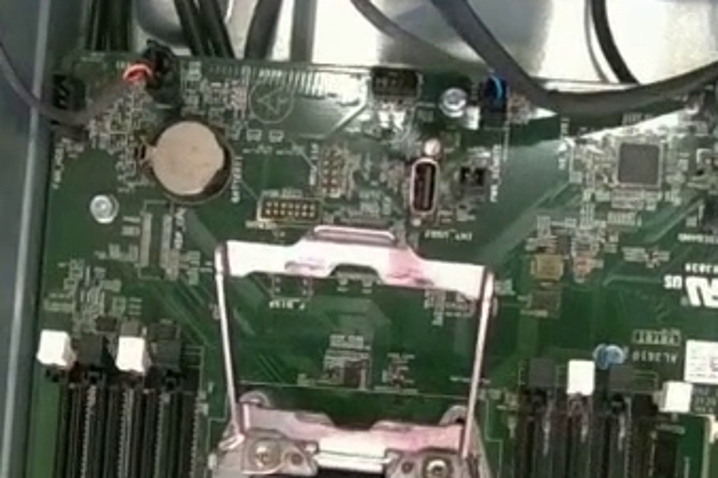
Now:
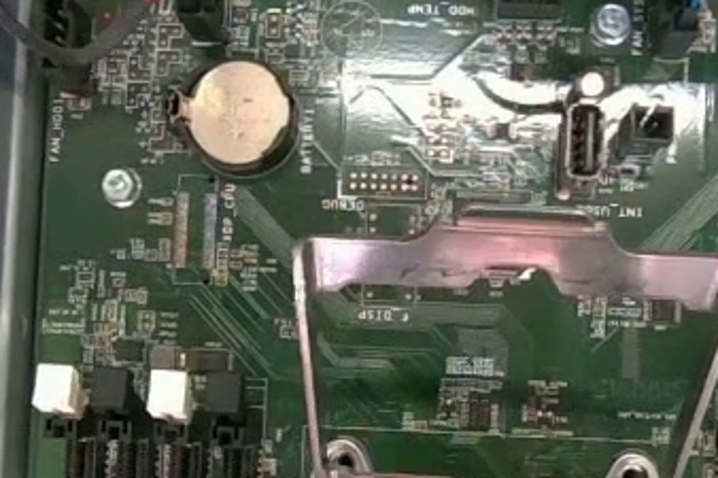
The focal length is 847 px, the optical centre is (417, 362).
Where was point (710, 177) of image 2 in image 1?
[521, 213]
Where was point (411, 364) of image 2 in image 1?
[305, 339]
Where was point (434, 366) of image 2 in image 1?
[321, 341]
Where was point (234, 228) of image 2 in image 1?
[183, 239]
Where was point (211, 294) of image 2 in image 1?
[165, 286]
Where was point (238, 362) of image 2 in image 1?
[183, 334]
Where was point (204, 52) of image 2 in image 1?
[166, 112]
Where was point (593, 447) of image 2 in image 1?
[432, 400]
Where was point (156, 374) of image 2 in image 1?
[123, 340]
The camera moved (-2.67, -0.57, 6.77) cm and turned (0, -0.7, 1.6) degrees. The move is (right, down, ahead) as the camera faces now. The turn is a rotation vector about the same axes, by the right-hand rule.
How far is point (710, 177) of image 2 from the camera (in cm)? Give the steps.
In image 1: (521, 213)
Lens distortion: small
Corrected for the turn = (521, 213) rotated by (0, 0.7, -1.6) degrees = (527, 210)
Shift in x = 527 − 710 = -183 px
Pixels from centre = 527 − 417 = 110 px
Depth = (focal length × move right − pixels from centre × move ahead) / shift = (847 × (-2.67) − 110 × 6.77) / (-183) = (-2261.49 − 744.7) / (-183) = -3006.19 / (-183) = 16.4 cm
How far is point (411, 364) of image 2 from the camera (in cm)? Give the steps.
In image 1: (305, 339)
Lens distortion: small
Corrected for the turn = (305, 339) rotated by (0, 0.7, -1.6) degrees = (315, 342)
Shift in x = 315 − 411 = -96 px
Pixels from centre = 315 − 417 = -102 px
Depth = (focal length × move right − pixels from centre × move ahead) / shift = (847 × (-2.67) − (-102) × 6.77) / (-96) = (-2261.49 − (-690.54)) / (-96) = -1570.95 / (-96) = 16.4 cm
